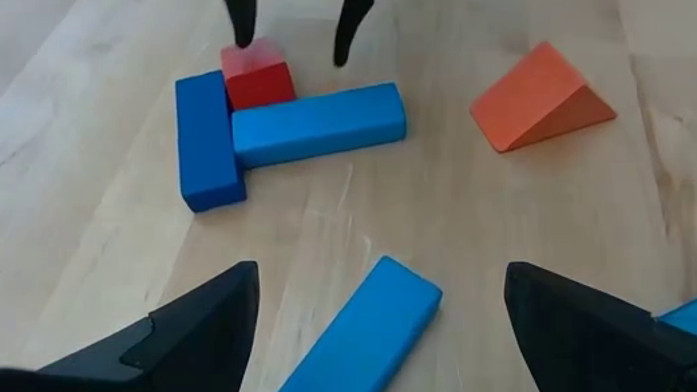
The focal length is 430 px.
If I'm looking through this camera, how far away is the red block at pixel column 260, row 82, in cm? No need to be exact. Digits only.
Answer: 20
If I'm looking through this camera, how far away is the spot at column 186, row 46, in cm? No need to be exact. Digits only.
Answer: 25
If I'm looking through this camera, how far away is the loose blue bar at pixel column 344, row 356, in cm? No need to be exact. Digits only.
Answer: 14
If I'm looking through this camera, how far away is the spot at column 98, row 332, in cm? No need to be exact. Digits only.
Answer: 16
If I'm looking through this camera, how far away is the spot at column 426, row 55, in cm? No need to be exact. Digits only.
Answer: 23
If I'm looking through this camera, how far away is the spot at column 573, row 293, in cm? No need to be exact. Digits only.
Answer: 8
